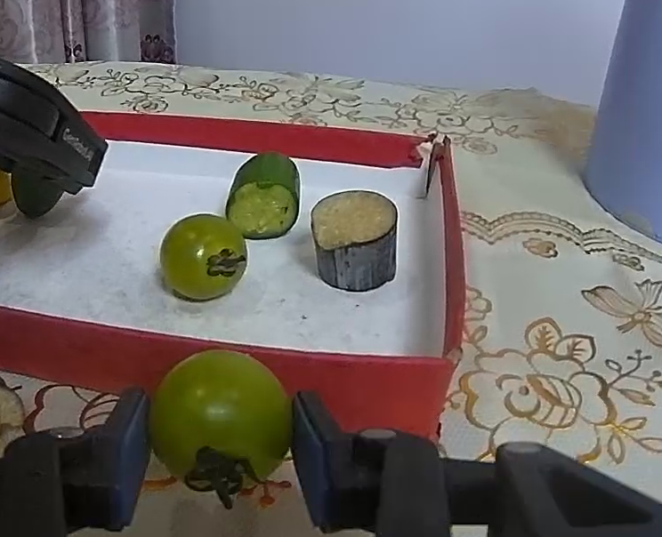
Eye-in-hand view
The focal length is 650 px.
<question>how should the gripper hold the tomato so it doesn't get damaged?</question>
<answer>gently, without squeezing hard</answer>
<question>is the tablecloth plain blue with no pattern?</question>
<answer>no, it's cream with a golden-brown floral pattern.</answer>
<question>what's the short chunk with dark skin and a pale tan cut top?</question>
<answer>it looks like a cut piece of eggplant.</answer>
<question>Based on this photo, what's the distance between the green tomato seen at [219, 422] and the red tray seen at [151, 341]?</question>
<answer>Roughly 7.5 cm in a straight line.</answer>
